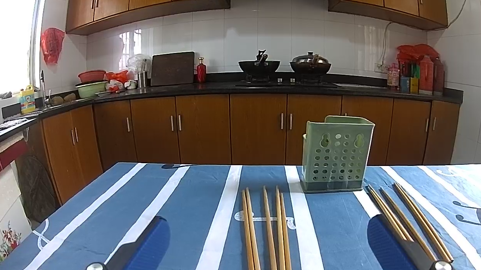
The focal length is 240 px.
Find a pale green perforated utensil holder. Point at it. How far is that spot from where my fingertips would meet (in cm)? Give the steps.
Where the fingertips would meet: at (269, 214), depth ≈ 13.1 cm
Pale green perforated utensil holder: at (335, 154), depth ≈ 45.3 cm
Ahead = object depth - fingertip depth = 45.3 - 13.1 = 32.2 cm
Right of the fingertips ≈ 12.7 cm
Down from the fingertips ≈ -3.2 cm
Distance = √(ahead² + right² + down²) = √(32.2² + 12.7² + (-3.2)²) = 34.8 cm
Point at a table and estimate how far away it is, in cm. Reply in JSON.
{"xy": [77, 229], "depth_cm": 29.9}
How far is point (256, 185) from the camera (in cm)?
50.6
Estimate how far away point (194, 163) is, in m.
1.709
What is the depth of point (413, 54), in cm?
180.8
